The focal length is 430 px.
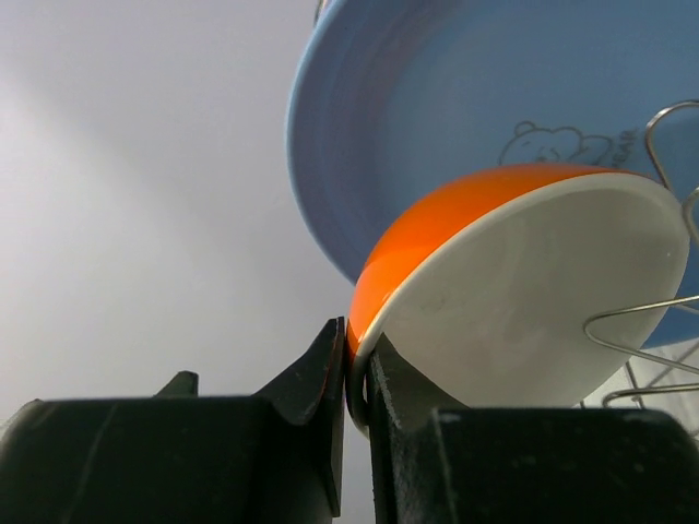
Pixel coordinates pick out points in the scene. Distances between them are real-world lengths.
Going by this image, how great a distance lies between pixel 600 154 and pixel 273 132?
369 mm

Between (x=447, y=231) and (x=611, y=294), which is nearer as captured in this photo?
(x=447, y=231)

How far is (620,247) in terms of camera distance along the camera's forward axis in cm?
14.4

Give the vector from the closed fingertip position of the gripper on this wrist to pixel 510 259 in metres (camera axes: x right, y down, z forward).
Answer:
(0.060, -0.022, 0.016)

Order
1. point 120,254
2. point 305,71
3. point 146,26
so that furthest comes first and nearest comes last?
point 120,254
point 146,26
point 305,71

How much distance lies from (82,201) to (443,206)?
502mm

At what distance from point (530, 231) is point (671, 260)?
44mm

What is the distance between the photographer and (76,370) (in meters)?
0.531

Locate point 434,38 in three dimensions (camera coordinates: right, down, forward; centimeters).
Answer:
(2.4, -7.2, 13.3)

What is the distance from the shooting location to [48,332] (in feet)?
1.714

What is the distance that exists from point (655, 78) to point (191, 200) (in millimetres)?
448

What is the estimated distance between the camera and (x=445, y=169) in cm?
17.9

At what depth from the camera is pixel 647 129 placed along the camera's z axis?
136 millimetres

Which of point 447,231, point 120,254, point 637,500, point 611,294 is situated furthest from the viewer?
point 120,254

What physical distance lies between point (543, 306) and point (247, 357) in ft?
1.350

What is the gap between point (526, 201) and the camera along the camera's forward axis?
0.106m

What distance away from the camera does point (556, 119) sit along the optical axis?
148mm

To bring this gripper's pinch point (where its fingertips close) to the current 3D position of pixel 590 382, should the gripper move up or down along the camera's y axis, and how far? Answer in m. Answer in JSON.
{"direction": "down", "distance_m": 0.026}

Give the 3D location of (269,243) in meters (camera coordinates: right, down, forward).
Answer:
(-0.101, -0.028, 0.486)

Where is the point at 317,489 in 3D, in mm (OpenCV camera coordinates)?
(-8, 41, 80)

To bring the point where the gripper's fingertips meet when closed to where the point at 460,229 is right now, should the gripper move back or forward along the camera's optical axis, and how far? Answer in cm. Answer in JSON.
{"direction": "back", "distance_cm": 4.4}

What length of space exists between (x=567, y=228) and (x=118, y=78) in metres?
0.487

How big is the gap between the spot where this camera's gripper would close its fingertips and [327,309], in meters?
0.352

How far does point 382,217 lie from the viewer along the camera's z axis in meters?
0.200

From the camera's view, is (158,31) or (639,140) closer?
(639,140)

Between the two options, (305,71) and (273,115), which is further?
(273,115)

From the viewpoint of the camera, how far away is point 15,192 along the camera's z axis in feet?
1.598
